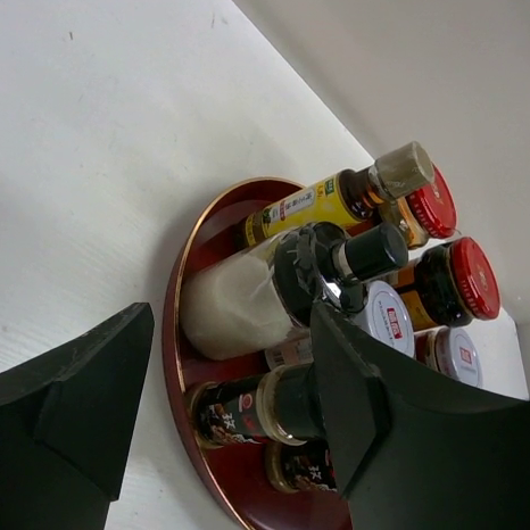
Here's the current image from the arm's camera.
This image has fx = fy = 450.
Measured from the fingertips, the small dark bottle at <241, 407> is 4.1 inches away.
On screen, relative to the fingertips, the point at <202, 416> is lower.
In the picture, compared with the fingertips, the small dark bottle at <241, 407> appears lower.
